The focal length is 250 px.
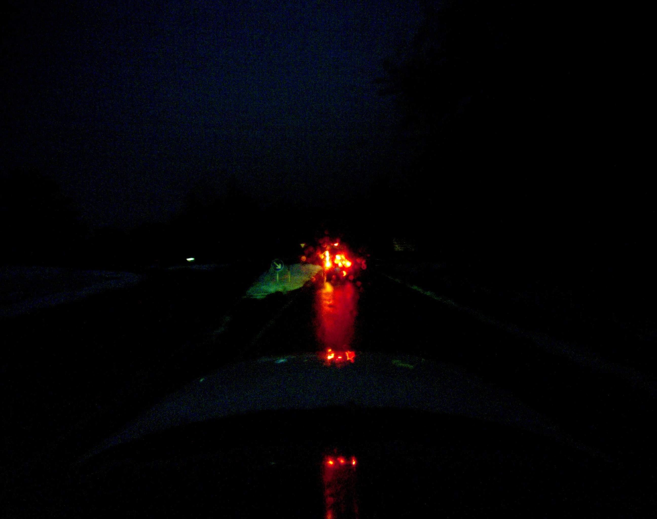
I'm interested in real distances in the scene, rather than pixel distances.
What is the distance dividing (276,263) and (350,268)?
5.59 m

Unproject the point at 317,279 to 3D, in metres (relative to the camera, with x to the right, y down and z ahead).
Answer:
(-1.00, 1.38, 15.69)

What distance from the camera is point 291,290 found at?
1141 centimetres

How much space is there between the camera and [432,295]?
9.26 metres

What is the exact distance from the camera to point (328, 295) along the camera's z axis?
32.1 ft

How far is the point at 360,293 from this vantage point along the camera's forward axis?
32.9ft

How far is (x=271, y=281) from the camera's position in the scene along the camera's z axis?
1210cm

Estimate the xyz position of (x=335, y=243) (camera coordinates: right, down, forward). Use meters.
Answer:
(0.34, -1.70, 28.27)

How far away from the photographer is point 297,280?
1342 centimetres

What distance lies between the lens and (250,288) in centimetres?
1141

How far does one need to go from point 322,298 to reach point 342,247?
19832 millimetres

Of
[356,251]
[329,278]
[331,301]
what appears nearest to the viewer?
[331,301]

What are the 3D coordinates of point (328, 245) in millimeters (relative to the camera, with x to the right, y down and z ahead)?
(-537, -1479, 28366)

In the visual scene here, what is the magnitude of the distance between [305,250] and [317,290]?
903 inches

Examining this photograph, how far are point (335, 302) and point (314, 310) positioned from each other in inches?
48.7

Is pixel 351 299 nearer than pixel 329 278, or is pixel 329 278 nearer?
pixel 351 299

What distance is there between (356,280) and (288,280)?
4674mm

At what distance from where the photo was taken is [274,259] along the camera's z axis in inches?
470

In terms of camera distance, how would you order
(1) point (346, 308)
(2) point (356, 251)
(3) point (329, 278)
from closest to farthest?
1. (1) point (346, 308)
2. (3) point (329, 278)
3. (2) point (356, 251)

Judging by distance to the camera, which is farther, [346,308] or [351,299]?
[351,299]

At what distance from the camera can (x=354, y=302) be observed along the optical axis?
8167mm

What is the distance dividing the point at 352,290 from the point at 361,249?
197ft
